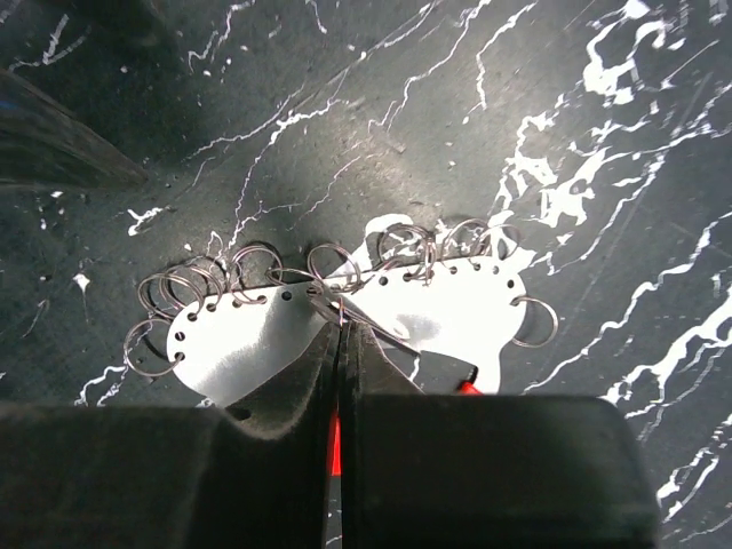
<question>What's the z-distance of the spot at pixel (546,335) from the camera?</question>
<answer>From the lens, the spot at pixel (546,335) is about 20.3 cm away.</answer>
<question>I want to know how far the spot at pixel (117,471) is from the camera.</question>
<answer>Looking through the camera, the spot at pixel (117,471) is about 3.1 cm away.</answer>
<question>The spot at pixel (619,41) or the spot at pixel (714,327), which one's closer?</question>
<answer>When the spot at pixel (714,327) and the spot at pixel (619,41) are compared by distance to the camera, the closer is the spot at pixel (619,41).</answer>
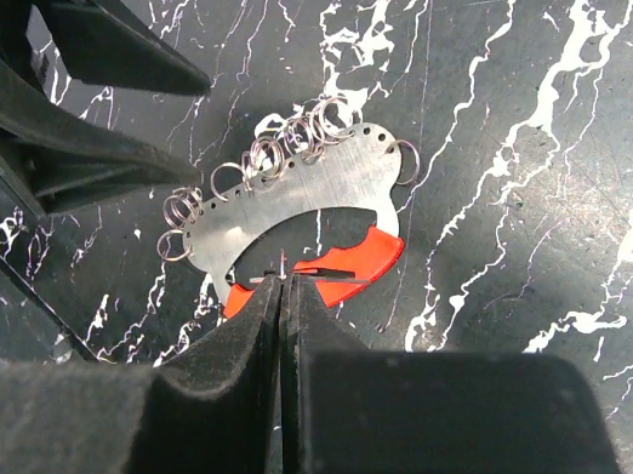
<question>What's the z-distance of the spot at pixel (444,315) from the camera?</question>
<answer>From the lens, the spot at pixel (444,315) is about 24.0 cm away.</answer>
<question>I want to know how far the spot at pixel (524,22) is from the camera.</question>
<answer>Looking through the camera, the spot at pixel (524,22) is about 22.8 cm away.</answer>
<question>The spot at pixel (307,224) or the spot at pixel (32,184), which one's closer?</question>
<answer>When the spot at pixel (32,184) and the spot at pixel (307,224) are compared by distance to the camera, the closer is the spot at pixel (32,184).</answer>
